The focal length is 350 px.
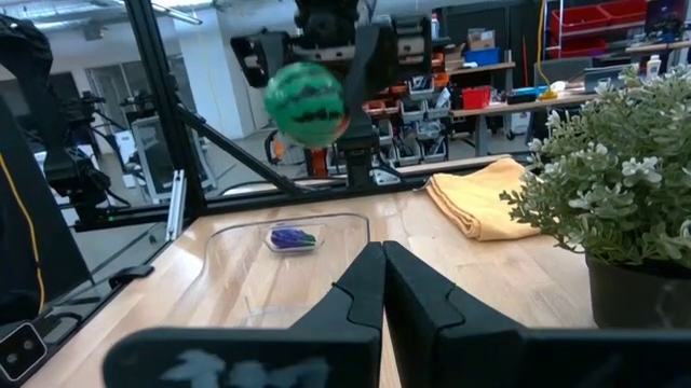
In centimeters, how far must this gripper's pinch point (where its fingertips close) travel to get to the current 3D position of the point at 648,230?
22.0

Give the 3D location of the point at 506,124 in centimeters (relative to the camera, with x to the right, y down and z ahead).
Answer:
(163.1, -71.8, 355.9)

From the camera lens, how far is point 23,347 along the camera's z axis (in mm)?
346

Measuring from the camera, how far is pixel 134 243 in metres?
2.76

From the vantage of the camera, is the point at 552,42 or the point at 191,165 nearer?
the point at 191,165

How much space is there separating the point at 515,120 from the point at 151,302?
3.72m

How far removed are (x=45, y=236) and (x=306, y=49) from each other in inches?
93.72

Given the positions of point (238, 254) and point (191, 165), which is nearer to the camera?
point (238, 254)

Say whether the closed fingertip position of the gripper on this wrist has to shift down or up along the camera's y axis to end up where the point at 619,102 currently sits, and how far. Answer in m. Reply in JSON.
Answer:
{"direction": "up", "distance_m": 0.084}

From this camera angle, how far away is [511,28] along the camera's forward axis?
3443 mm

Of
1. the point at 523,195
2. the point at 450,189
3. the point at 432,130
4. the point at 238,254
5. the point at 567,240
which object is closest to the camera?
the point at 567,240

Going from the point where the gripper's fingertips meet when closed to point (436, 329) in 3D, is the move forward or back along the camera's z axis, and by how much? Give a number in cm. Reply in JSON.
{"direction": "back", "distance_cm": 5.1}

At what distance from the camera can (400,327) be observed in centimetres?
8.1

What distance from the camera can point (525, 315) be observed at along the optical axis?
333 mm

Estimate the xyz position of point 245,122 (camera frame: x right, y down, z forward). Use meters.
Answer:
(-1.304, -0.928, 4.475)

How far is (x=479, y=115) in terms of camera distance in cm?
221.2

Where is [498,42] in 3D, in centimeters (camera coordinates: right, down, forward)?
(151.7, -153.1, 349.0)

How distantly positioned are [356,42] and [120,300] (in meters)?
0.45

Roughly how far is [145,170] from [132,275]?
7.836 feet

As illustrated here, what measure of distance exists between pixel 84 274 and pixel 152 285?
86.08 inches

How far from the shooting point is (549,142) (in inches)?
11.27

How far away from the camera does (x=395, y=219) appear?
587 mm

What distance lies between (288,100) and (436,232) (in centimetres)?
35.1

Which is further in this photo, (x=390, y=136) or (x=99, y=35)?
(x=99, y=35)

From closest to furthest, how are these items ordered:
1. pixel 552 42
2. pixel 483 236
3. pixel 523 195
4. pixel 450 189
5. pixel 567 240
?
pixel 567 240, pixel 523 195, pixel 483 236, pixel 450 189, pixel 552 42

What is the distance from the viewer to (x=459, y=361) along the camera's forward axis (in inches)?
1.95

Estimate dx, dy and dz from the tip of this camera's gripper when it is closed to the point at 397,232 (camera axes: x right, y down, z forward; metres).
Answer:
(0.067, 0.039, 0.429)
